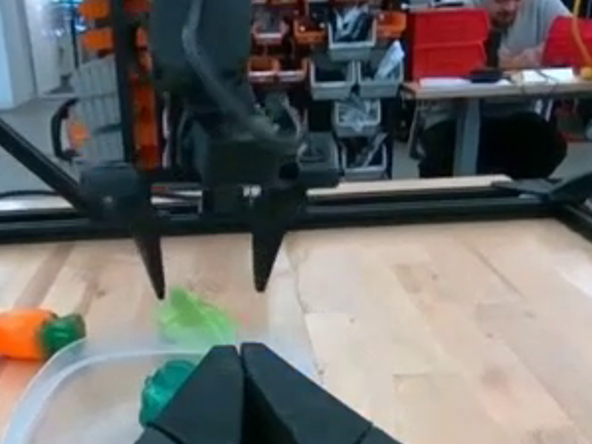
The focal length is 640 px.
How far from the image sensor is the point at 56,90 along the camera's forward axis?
495.6cm

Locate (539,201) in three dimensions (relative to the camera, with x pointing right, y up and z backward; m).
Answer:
(0.283, 0.023, -0.834)

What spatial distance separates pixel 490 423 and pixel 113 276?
39.0cm

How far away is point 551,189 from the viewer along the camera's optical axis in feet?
2.750

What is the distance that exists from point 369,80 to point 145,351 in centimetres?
244.6

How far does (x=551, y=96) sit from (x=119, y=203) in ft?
8.646

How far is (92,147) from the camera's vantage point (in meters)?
3.268

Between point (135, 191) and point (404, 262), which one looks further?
point (404, 262)

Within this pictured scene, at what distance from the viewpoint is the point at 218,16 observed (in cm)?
37.5

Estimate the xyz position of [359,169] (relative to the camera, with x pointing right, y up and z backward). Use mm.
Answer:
(249, 218, -2834)

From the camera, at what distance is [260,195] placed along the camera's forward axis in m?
0.480

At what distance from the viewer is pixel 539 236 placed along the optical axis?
30.25 inches

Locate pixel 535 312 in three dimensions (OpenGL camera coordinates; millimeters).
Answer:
(198, -78, -585)

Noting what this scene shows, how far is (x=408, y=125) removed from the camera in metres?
3.060

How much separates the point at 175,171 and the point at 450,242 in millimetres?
407

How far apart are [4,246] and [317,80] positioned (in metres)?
2.091

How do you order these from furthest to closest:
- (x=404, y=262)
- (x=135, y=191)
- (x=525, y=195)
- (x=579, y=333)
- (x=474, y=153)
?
(x=474, y=153)
(x=525, y=195)
(x=404, y=262)
(x=579, y=333)
(x=135, y=191)

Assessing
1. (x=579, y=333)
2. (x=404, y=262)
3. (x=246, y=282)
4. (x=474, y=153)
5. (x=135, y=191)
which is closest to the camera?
(x=135, y=191)

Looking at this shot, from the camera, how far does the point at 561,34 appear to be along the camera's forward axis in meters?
2.900

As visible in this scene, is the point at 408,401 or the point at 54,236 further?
the point at 54,236

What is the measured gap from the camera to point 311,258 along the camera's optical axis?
27.73 inches

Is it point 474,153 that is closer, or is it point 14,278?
point 14,278

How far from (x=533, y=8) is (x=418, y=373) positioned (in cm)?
276.7
